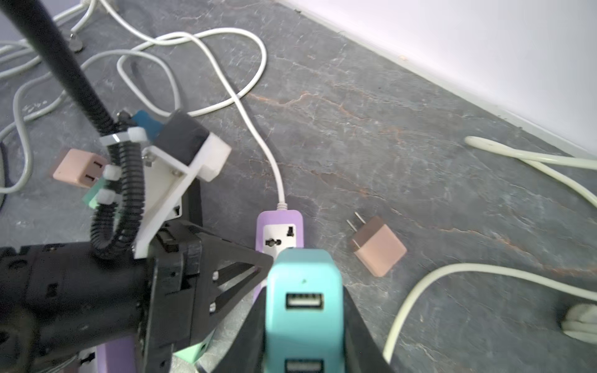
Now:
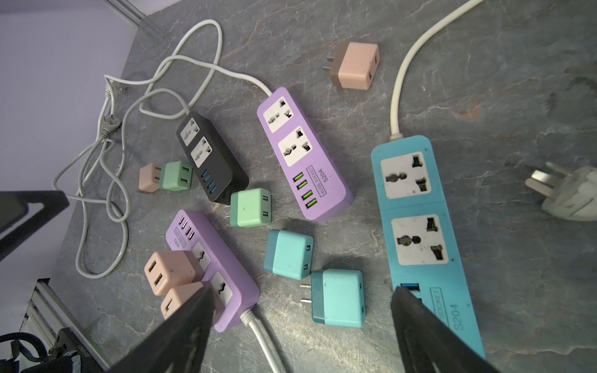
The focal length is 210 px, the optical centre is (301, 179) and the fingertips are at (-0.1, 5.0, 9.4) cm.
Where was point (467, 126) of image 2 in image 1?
out of view
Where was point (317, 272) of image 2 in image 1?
out of view
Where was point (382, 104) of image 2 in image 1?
[380, 303]
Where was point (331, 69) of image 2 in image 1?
[355, 234]
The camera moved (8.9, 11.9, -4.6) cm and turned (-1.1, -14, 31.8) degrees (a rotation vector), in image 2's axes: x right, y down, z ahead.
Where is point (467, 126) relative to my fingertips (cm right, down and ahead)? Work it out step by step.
Match in image 1: out of view, so can't triangulate
Depth by eye ≈ 19.2 cm
Right of the camera ≈ 15.2 cm
Down from the camera ≈ -4.6 cm
From the fingertips = (right, down, depth) - fingertips = (15.2, -4.6, 19.2) - (-0.1, 5.0, 9.4) = (15.3, -9.6, 9.8) cm
Between the fingers? no
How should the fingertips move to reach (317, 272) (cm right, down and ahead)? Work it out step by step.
Match in image 1: out of view, so can't triangulate
Depth by eye ≈ 19.8 cm
Right of the camera ≈ 1.5 cm
Down from the camera ≈ 8.2 cm
From the fingertips = (right, down, depth) - fingertips = (1.5, 8.2, 19.8) - (-0.1, 5.0, 9.4) = (1.6, 3.2, 10.4) cm
Between the fingers? no
